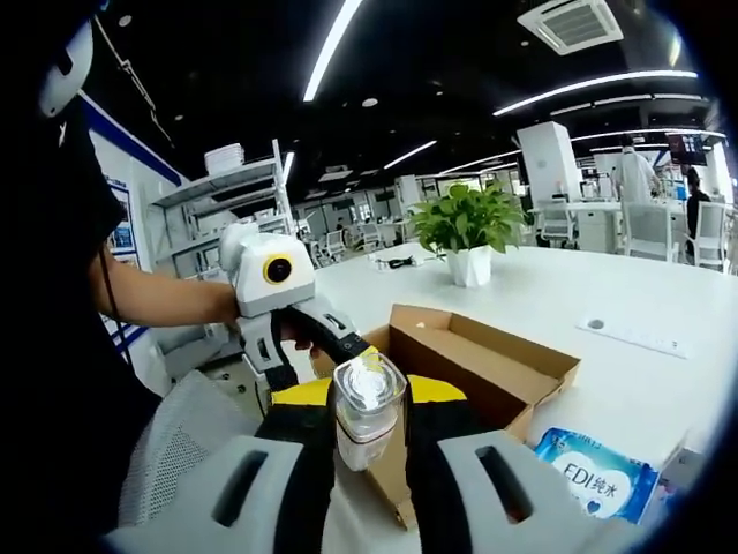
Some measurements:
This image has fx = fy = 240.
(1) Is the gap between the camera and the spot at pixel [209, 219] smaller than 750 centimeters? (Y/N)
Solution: Y
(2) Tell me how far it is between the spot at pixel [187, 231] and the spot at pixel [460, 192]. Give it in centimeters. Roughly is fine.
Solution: ~370 centimeters
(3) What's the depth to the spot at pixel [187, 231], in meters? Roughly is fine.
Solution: ~2.82 meters
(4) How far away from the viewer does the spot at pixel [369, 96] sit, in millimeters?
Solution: ~2833 millimeters
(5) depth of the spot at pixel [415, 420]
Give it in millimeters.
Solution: ~71 millimeters
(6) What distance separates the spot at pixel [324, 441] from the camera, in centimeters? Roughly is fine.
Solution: ~7 centimeters
